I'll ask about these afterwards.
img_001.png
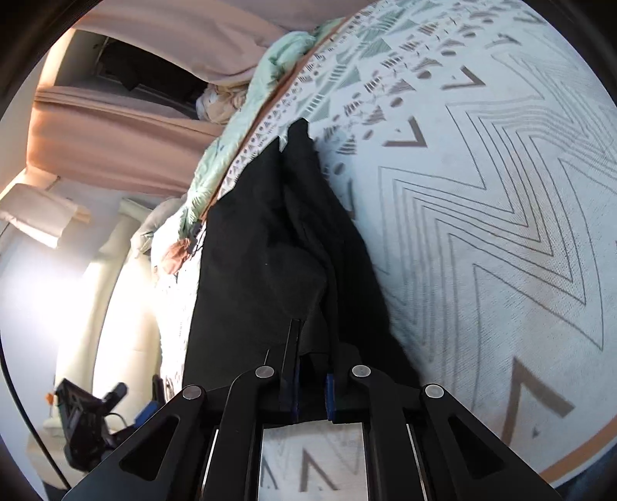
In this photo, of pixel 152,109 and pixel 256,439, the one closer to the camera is pixel 256,439.
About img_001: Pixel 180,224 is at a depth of 114.6 cm.
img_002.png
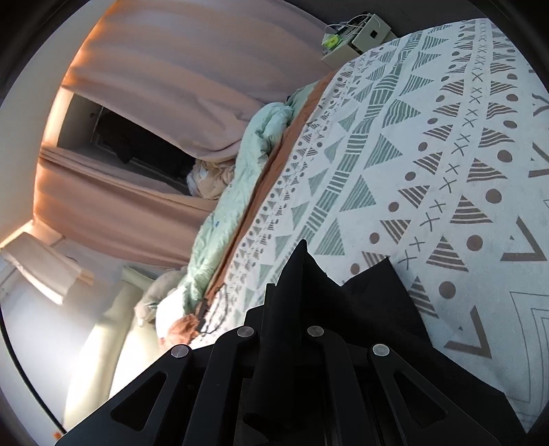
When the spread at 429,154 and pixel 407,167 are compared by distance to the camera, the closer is the spread at 429,154.
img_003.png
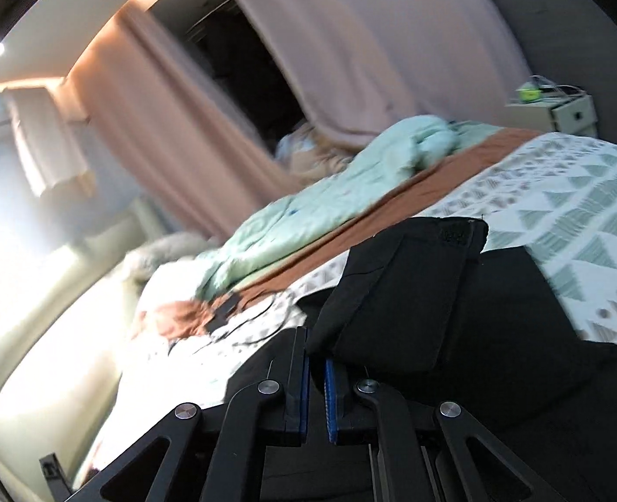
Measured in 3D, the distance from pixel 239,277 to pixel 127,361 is 57.3 cm.
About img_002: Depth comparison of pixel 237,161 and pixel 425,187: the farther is pixel 237,161.
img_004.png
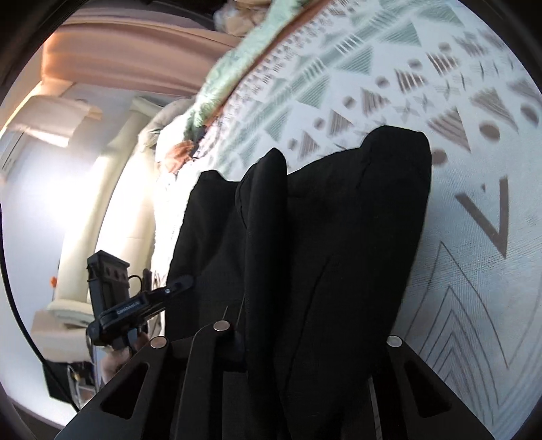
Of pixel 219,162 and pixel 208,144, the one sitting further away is pixel 208,144.
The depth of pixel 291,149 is 24.2 cm.
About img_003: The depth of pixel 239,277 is 100.3 cm.
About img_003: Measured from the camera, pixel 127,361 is 77.7 cm away.
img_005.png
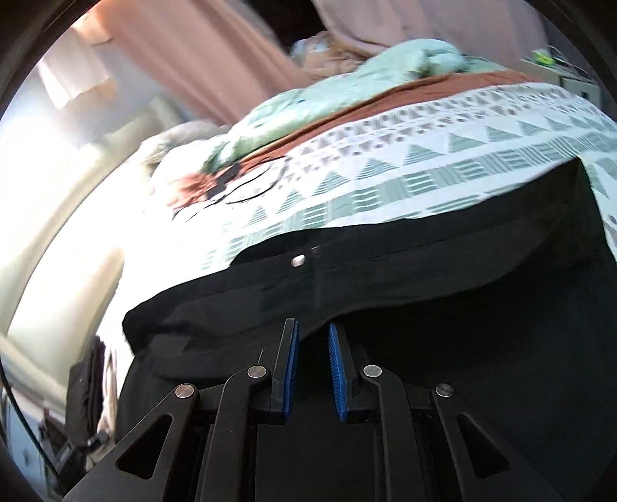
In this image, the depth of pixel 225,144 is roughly 89.3 cm.
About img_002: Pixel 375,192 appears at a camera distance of 26.5 cm.
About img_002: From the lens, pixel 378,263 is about 20.3 cm away.
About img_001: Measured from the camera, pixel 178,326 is 77.0 cm away.
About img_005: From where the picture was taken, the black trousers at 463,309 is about 14.8 cm away.
